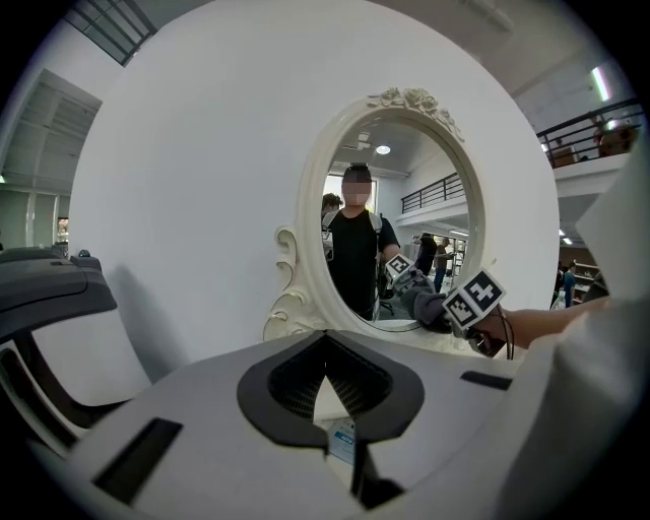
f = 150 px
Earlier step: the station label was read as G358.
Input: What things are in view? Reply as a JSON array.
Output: ["oval mirror", "person's reflection", "black-and-white square markers", "gripper", "white wall", "railing", "ceiling light"]
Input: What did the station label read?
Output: The station label read G358.
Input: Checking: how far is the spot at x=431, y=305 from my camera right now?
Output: Approximately 12.6 inches
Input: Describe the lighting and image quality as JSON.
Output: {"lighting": "indoor, moderately bright", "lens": "wide-angle distortion", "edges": "dark corners", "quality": "slightly soft"}
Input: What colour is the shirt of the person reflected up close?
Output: Black
